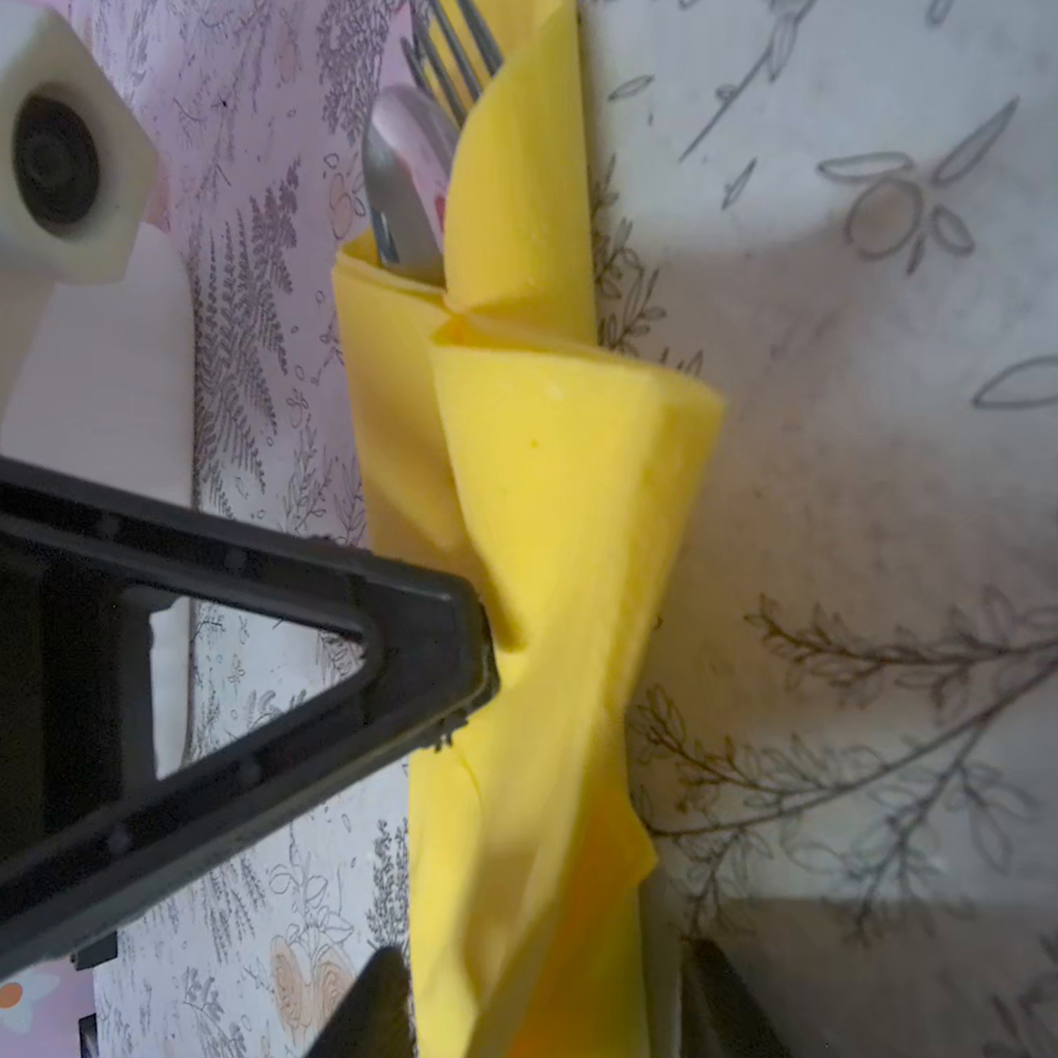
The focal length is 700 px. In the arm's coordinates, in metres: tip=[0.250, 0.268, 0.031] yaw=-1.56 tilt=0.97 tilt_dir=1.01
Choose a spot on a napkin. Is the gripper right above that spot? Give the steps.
Napkin: at (533, 446)
Spot straight below the gripper: (538, 989)
Offset right in the image ≈ 0.006 m
Offset up in the image ≈ 0.067 m
Image right, in the arm's axes = (cos(yaw), sin(yaw)) = (cos(-1.56), sin(-1.56)) = (0.011, -1.000)
Image up, in the arm's axes = (-sin(yaw), cos(yaw)) = (1.000, 0.011)
Move = offset right × image right + offset up × image up = 0.006 × (0.011, -1.000) + 0.067 × (1.000, 0.011) = (0.067, -0.005) m
Target = tip + move = (0.250, 0.268) + (0.067, -0.005) = (0.317, 0.263) m
Distance to move = √(0.067² + (-0.005)²) = 0.067 m
Lined up (within 0.02 m)? 0.067 ≥ 0.02, so no
